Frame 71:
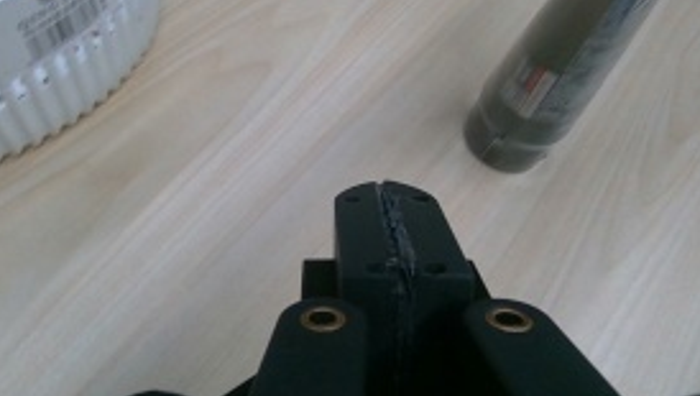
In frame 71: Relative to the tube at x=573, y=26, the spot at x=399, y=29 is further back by 89 mm.
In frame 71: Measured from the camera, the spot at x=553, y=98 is 202 mm away.
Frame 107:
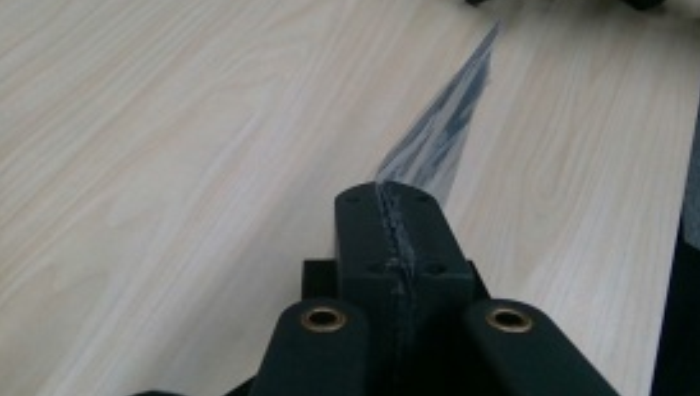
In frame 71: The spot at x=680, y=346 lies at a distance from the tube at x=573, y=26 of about 131 mm.
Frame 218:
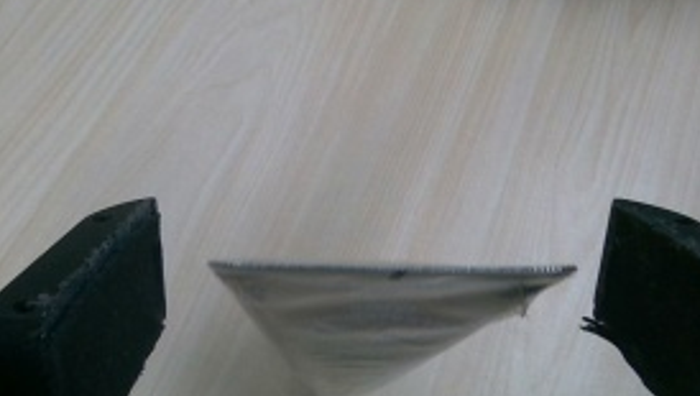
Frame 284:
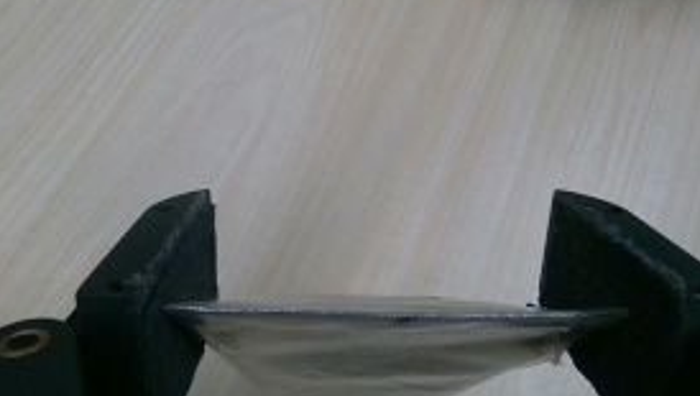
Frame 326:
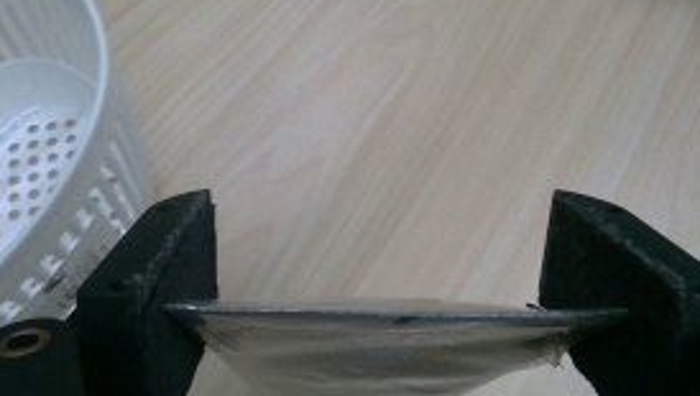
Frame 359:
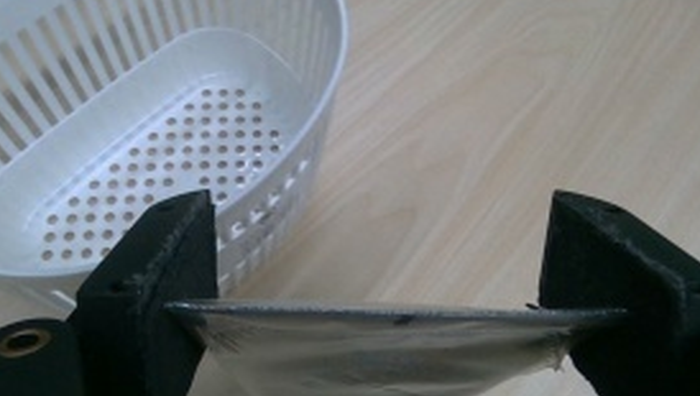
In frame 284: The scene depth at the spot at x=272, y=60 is 272 mm.
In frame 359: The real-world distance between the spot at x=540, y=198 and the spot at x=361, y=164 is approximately 92 mm.
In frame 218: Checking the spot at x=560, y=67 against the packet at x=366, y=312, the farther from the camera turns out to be the spot at x=560, y=67.
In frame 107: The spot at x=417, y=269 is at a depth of 86 mm.
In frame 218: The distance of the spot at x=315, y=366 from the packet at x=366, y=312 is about 44 mm.
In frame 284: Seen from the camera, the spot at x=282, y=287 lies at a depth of 234 mm.
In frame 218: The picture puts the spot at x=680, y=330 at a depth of 81 mm.
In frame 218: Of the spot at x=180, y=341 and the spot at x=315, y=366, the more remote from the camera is the spot at x=180, y=341.
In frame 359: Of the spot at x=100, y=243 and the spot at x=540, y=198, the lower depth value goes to the spot at x=100, y=243.
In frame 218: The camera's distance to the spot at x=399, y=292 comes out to 100 mm.
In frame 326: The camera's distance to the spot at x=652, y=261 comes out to 75 mm.
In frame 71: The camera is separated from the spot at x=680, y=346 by 218 mm.
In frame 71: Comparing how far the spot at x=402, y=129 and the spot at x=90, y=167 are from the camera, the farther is the spot at x=402, y=129.
